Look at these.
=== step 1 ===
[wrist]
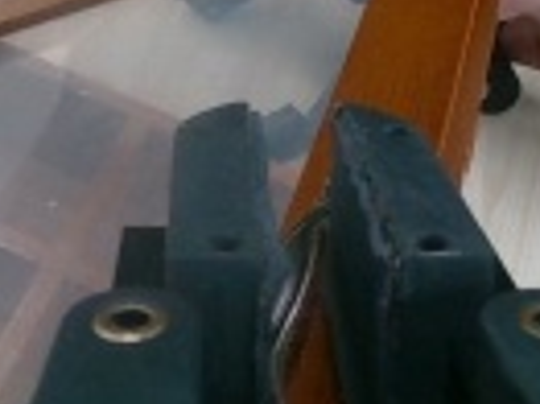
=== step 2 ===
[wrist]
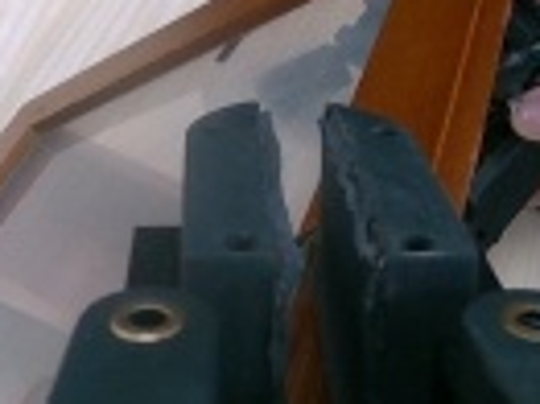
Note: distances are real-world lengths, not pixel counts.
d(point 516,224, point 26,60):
238 mm
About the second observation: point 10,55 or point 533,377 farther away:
point 10,55
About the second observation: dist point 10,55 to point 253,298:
344 mm
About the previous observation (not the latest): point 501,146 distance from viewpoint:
418 mm
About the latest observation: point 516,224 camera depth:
427 mm
